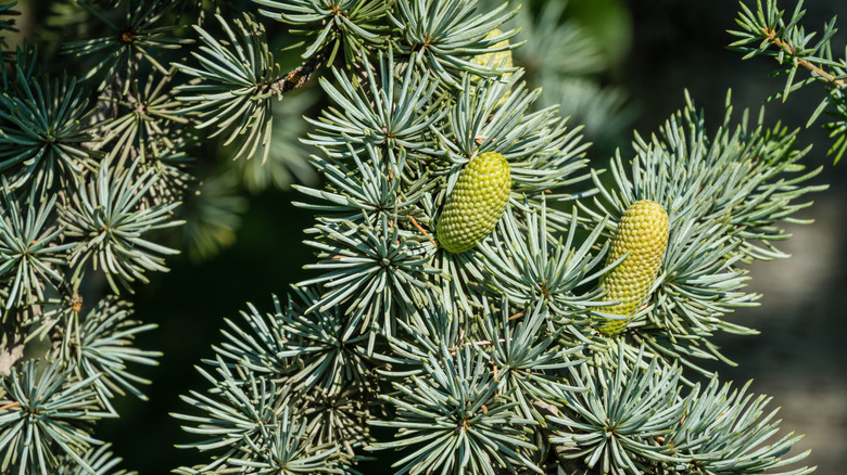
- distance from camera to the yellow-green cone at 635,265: 21.7cm
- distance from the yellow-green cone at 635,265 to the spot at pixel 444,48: 7.3cm
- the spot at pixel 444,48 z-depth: 22.0cm
